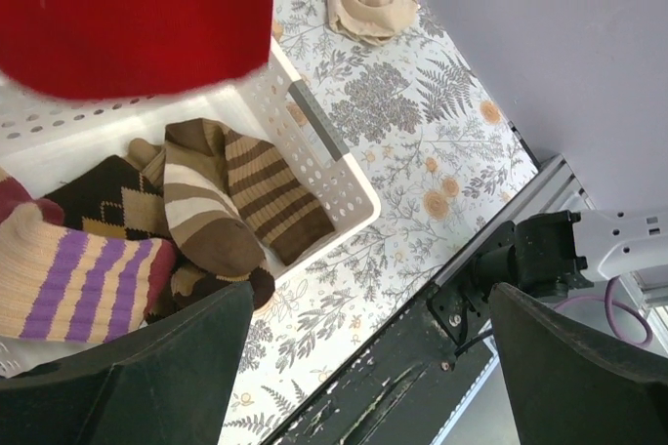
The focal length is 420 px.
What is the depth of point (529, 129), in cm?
72.1
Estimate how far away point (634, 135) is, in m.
0.64
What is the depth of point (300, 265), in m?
0.33
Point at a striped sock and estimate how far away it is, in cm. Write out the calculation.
Pixel: (66, 283)
Endpoints: (52, 340), (81, 232)
Size in pixels = √((81 - 52)² + (340 - 232)²) = 112 px
True size ≈ 7.1 cm
Depth = focal length × true size / size in pixels = 420 × 7.1 / 112 = 26.6 cm
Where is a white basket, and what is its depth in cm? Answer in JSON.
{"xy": [49, 139], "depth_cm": 33.0}
